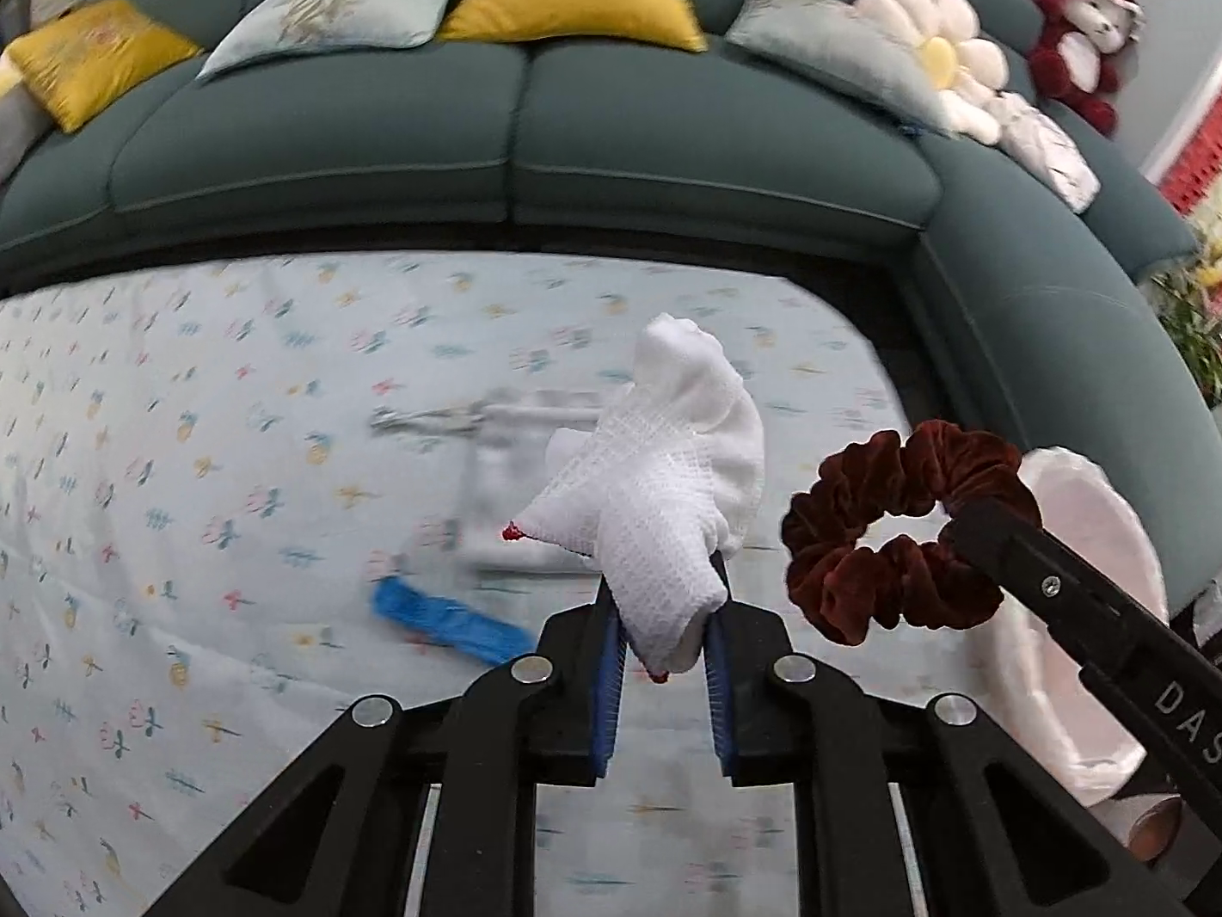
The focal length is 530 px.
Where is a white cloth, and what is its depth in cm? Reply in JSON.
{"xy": [662, 487], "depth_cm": 11.1}
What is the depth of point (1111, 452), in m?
0.485
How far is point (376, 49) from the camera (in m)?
0.548
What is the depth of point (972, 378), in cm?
69.9
